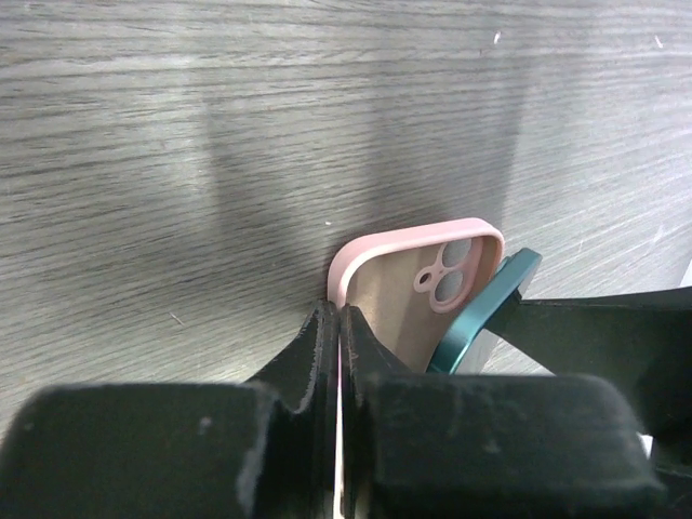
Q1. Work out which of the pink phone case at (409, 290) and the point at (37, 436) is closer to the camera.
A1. That would be the point at (37, 436).

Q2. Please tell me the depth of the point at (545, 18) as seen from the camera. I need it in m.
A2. Looks like 0.163 metres.

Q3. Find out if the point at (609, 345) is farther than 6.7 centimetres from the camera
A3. yes

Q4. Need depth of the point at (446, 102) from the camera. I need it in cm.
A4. Its depth is about 15.0 centimetres.

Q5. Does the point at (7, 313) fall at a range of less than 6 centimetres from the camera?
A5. no

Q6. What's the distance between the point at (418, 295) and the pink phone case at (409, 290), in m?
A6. It's about 0.007 metres.

